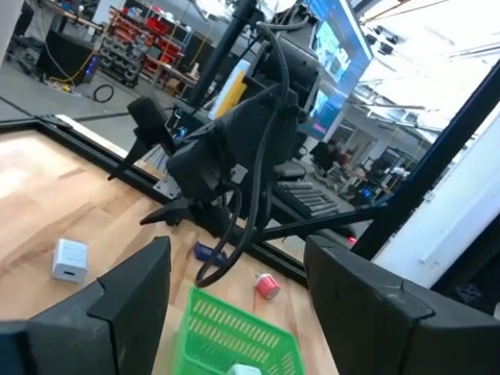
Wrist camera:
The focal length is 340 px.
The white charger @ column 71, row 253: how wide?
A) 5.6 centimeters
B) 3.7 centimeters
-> B
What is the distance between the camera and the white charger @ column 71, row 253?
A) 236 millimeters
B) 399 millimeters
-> B
